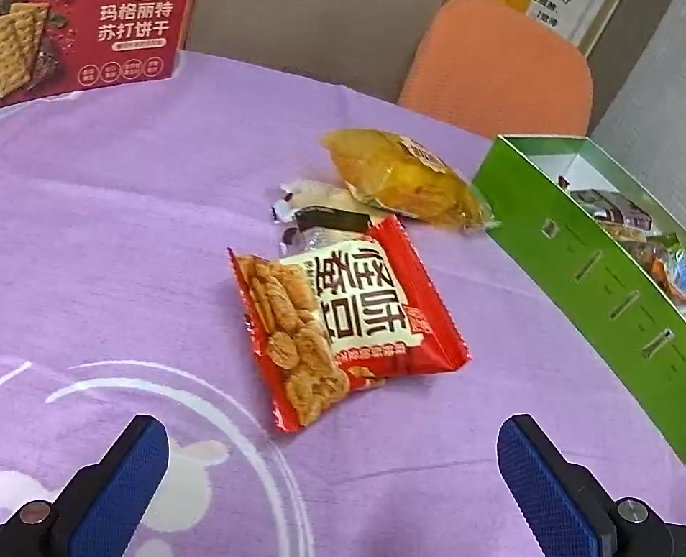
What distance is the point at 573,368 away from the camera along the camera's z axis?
26.0 centimetres

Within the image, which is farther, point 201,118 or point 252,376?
point 201,118

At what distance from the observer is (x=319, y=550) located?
0.469 ft

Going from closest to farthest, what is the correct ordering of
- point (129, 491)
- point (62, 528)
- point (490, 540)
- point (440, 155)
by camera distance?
point (62, 528) < point (129, 491) < point (490, 540) < point (440, 155)

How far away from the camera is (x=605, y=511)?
6.6 cm

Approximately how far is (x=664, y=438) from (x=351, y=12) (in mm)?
755

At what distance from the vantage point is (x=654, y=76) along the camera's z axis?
822 mm

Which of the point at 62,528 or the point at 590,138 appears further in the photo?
the point at 590,138

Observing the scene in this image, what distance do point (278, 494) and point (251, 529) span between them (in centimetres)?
1.8

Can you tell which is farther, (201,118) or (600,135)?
(600,135)

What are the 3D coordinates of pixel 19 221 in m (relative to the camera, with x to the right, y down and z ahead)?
(-0.178, -0.033, 0.196)

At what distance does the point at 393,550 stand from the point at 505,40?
2.467 feet

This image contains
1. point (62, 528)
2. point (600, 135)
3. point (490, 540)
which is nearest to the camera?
point (62, 528)

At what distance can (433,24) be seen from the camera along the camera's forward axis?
62.6cm

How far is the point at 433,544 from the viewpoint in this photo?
0.156 metres

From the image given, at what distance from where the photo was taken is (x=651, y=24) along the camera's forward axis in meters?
0.797

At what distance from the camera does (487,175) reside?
1.038 ft

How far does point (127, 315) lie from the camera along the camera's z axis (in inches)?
7.27

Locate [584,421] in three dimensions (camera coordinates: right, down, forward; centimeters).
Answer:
(14.8, 8.5, 23.1)

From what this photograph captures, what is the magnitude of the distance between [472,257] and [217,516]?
0.235 m

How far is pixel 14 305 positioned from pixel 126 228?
0.248 feet

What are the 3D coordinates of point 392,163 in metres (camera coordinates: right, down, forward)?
(0.029, -0.066, 0.248)

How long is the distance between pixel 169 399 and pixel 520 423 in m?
0.133
